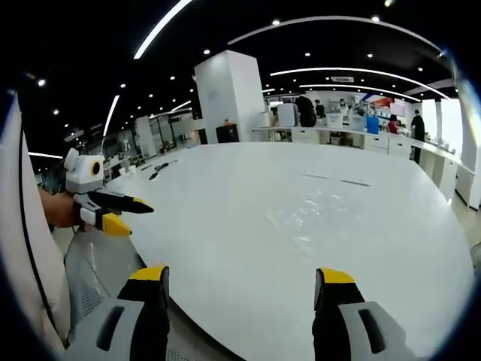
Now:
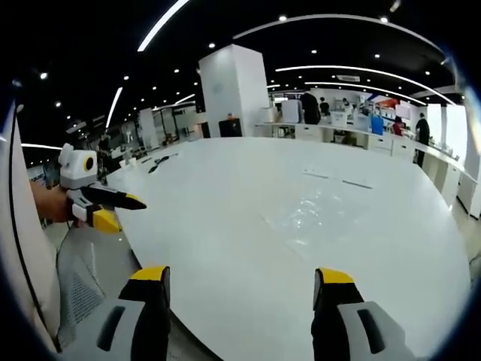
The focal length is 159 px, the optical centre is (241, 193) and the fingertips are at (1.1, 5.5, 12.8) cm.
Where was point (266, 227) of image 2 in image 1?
[268, 228]
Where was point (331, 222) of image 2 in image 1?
[332, 221]
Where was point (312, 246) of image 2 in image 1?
[315, 243]
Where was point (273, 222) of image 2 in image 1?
[276, 221]
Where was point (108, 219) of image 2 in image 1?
[118, 222]
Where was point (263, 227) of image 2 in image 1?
[265, 228]
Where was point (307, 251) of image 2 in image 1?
[311, 247]
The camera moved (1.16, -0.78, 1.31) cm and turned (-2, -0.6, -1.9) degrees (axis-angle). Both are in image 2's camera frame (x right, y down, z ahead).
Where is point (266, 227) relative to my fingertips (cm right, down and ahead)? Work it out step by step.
In image 1: (268, 228)
Lens distortion: small
Corrected for the turn = (268, 228) rotated by (2, 0.6, 1.9) degrees = (268, 223)
Shift in y = 223 − 227 = -4 px, too small to triangulate
Depth ≈ 33.7 cm
Right of the camera ≈ 5.4 cm
Down from the camera ≈ 7.5 cm
Offset = (right, down, depth) − fingertips = (5.4, 7.5, 33.7) − (1.1, 5.5, 12.8) = (4.3, 2.0, 20.9) cm
If I closed now, would that point be between the fingertips? no
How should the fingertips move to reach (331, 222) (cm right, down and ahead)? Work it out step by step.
In image 1: (332, 221)
Lens distortion: too large to triangulate
Depth ≈ 31.1 cm
Right of the camera ≈ 20.3 cm
Down from the camera ≈ 6.7 cm
Offset = (right, down, depth) − fingertips = (20.3, 6.7, 31.1) − (1.1, 5.5, 12.8) = (19.2, 1.2, 18.3) cm
If I closed now, would that point be between the fingertips? no
